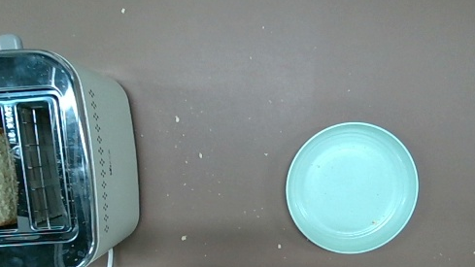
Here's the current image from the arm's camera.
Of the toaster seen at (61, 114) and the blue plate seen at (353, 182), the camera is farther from the blue plate.
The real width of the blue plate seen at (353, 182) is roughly 20 cm.
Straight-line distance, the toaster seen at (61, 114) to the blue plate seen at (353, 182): 40 cm.
